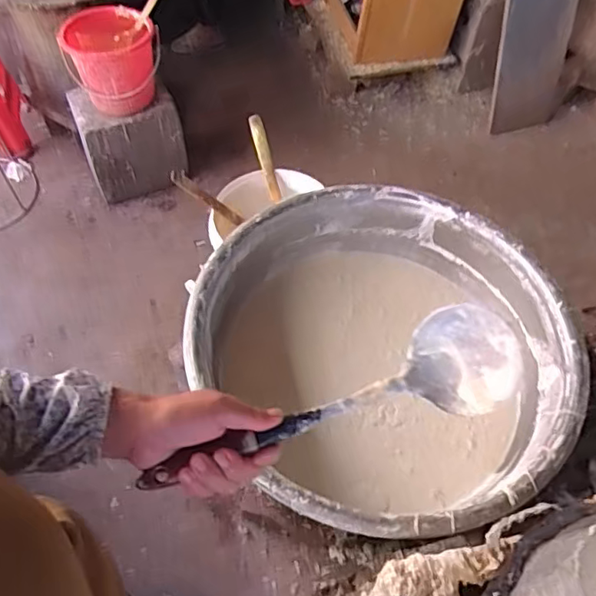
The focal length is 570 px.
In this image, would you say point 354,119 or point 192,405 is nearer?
point 192,405

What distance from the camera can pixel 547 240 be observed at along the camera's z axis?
6.377ft

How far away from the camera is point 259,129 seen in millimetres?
1195

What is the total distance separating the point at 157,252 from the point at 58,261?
298 mm

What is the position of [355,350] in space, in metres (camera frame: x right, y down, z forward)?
(0.101, 0.094, 1.020)

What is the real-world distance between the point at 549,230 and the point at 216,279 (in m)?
1.461

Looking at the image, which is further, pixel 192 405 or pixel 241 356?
pixel 241 356

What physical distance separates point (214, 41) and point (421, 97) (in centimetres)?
88.0

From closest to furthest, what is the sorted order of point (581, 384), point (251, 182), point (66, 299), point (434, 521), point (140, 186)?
point (434, 521) < point (581, 384) < point (251, 182) < point (66, 299) < point (140, 186)

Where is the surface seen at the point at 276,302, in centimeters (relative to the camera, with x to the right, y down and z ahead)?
(-3.9, 0.8, 103.1)

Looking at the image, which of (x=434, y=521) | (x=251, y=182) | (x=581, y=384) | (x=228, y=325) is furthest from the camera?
(x=251, y=182)

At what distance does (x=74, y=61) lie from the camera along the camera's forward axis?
147.5 centimetres

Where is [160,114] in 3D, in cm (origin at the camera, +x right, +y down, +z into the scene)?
(-41.7, -55.4, 172.6)

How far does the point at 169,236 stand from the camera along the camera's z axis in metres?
1.798

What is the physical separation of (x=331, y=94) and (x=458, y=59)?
0.511m

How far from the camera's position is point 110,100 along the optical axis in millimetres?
1576

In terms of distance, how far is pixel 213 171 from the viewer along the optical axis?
197.7 cm

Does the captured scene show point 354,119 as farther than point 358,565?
Yes

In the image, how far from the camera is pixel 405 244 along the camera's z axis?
3.545 feet

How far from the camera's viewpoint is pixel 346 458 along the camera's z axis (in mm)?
897

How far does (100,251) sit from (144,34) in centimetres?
64.3

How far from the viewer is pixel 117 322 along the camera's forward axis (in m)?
1.595

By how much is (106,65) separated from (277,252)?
2.816ft
